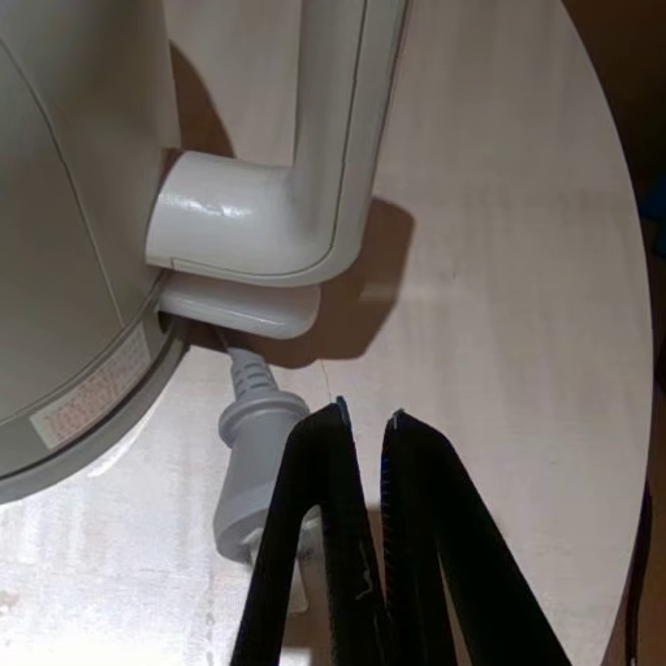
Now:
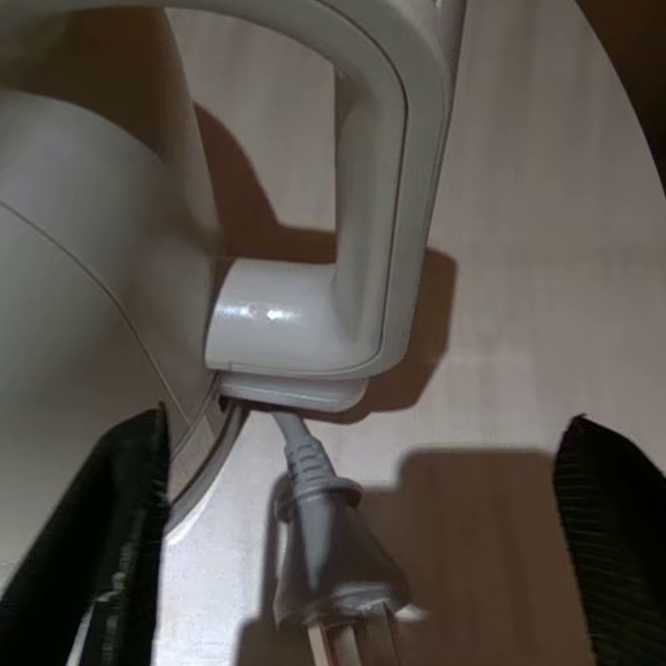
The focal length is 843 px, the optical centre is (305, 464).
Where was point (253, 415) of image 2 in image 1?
[199, 338]
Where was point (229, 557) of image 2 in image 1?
[167, 480]
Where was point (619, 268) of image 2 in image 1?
[578, 213]
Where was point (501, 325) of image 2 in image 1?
[458, 261]
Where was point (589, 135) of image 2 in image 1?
[550, 85]
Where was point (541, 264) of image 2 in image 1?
[500, 204]
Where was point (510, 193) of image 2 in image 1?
[471, 133]
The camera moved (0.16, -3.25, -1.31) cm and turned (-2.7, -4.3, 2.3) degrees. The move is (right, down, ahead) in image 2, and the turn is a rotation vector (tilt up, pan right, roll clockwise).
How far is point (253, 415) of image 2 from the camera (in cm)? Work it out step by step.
Same point in image 1: (199, 338)
Lens distortion: small
Without the rotation = (199, 338) rotated by (2.7, 4.3, -2.3) degrees = (256, 301)
Parallax in y = 301 - 415 = -114 px
Pixels from centre = 301 - 464 = -163 px
Depth = (focal length × move down - pixels from centre × move ahead) / parallax = (843 × (-3.25) - (-163) × (-1.31)) / (-114) = (-2739.75 - 213.53) / (-114) = -2953.28 / (-114) = 25.9 cm
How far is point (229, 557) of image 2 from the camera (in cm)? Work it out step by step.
Same point in image 1: (167, 480)
Lens distortion: small
Without the rotation = (167, 480) rotated by (2.7, 4.3, -2.3) degrees = (231, 445)
Parallax in y = 445 - 557 = -112 px
Pixels from centre = 445 - 464 = -19 px
Depth = (focal length × move down - pixels from centre × move ahead) / parallax = (843 × (-3.25) - (-19) × (-1.31)) / (-112) = (-2739.75 - 24.89) / (-112) = -2764.64 / (-112) = 24.7 cm
